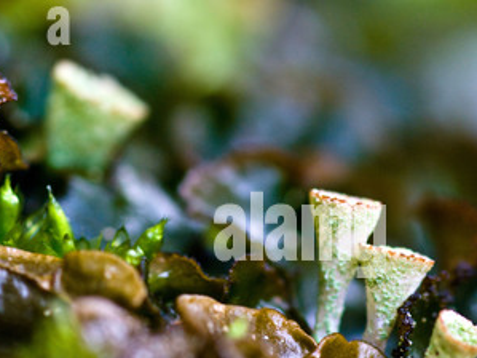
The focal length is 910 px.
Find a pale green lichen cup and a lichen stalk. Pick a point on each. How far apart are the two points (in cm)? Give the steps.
Pale green lichen cup: at (339, 250), depth ≈ 7.7 cm
Lichen stalk: at (449, 352), depth ≈ 6.8 cm
Gap in the image plane ≈ 1.1 cm
Depth gap = 7.7 - 6.8 = 0.9 cm
Straight-line distance = sqrt(gap in the image plane^2 + depth gap^2) = sqrt(1.1^2 + 0.9^2) = 1.4 cm
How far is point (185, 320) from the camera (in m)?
0.069
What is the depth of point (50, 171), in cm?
9.2
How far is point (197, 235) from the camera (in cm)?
9.3
